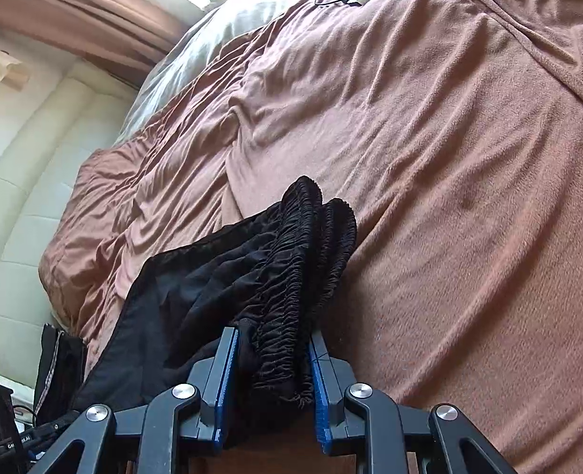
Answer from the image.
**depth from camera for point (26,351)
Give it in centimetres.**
That's 61.2 centimetres.

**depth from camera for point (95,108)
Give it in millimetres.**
Somewhere near 1135 millimetres.

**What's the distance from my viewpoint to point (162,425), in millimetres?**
About 57 millimetres.

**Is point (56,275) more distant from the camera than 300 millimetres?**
yes

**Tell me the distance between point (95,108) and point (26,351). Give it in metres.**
It's about 1.123 metres.

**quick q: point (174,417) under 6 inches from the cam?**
yes

